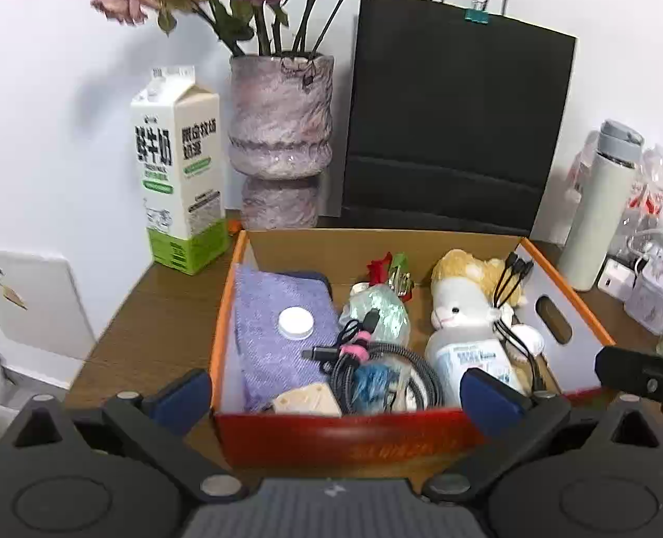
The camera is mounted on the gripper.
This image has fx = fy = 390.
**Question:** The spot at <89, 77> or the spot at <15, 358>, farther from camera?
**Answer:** spot at <15, 358>

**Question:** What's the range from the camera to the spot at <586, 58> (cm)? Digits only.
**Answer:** 42.3

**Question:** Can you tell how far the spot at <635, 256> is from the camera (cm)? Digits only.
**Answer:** 53.5

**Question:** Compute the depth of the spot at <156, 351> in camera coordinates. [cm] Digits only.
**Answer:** 33.7

